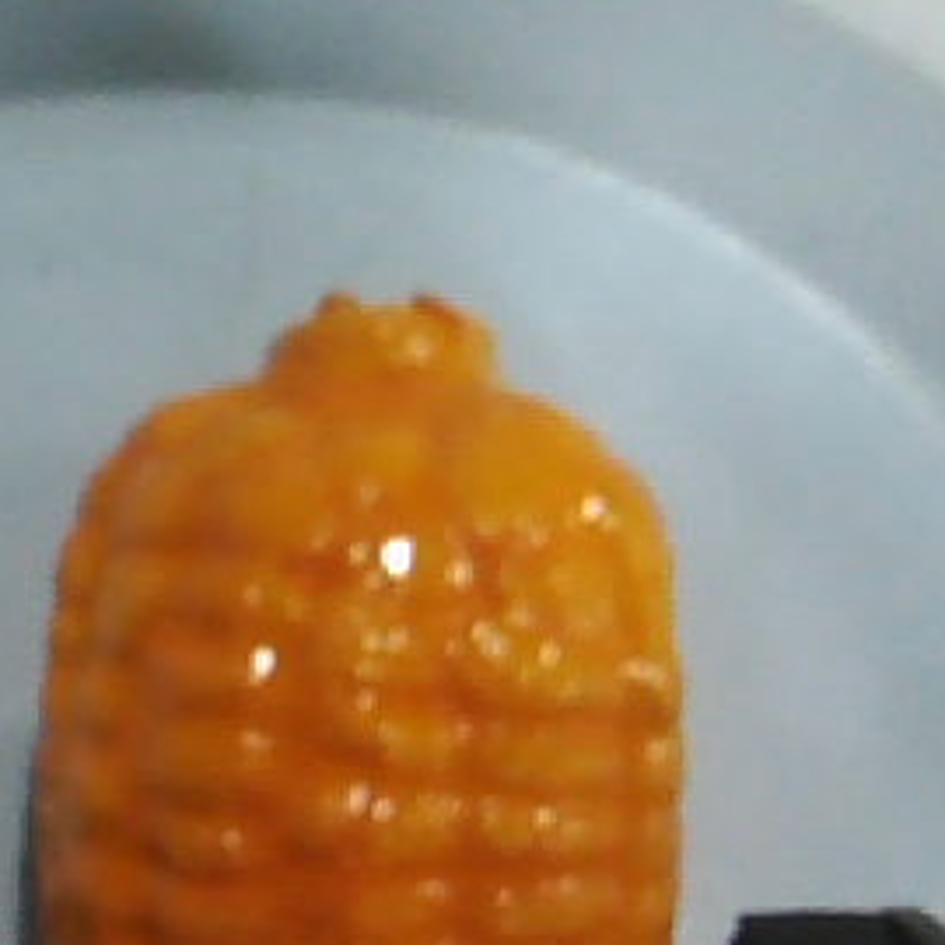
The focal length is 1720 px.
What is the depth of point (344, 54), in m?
0.14
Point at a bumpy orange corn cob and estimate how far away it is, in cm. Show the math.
Position in the image: (362, 698)
Opposite edges: (43, 882), (673, 882)
Size in the image = 673 − 43 = 630 px
Actual size ≈ 4.1 cm
Distance from the camera = focal length × actual size / size in the image = 1720 × 4.1 / 630 = 11.2 cm
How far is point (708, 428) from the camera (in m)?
0.14
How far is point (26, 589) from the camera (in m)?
0.14
